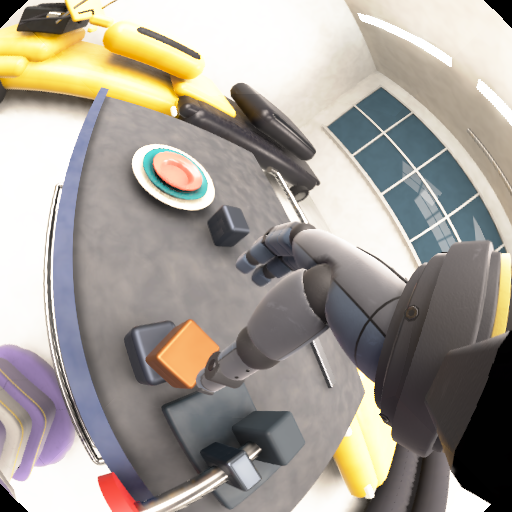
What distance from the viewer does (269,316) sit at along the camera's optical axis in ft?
0.248

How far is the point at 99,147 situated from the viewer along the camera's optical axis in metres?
0.273

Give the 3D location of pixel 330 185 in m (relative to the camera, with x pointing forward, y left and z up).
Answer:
(4.990, -1.965, 1.859)

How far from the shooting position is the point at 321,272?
7.2 centimetres

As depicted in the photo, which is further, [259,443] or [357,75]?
[357,75]

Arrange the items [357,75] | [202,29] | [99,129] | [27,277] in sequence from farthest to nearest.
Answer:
[357,75] > [202,29] > [27,277] > [99,129]

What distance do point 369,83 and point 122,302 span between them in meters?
7.145

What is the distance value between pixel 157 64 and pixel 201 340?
8.080 feet

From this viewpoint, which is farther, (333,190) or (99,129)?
(333,190)

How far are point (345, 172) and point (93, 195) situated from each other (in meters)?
5.543

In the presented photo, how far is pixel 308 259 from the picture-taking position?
3.42 inches

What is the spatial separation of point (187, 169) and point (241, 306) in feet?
0.983

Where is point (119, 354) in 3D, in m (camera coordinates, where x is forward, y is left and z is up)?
(0.177, 0.153, -0.110)

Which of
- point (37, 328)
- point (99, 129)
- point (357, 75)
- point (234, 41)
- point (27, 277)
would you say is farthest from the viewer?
point (357, 75)

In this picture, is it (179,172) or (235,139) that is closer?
(179,172)

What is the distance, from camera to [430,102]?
263.7 centimetres

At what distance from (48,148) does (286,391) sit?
2189 mm

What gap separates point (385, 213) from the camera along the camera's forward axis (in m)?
4.108

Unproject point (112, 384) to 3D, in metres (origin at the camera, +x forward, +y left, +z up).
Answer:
(0.153, 0.154, -0.138)

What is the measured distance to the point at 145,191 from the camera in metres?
0.317

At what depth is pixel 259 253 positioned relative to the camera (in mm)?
161

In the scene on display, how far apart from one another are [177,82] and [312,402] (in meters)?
2.734

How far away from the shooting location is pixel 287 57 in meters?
3.105
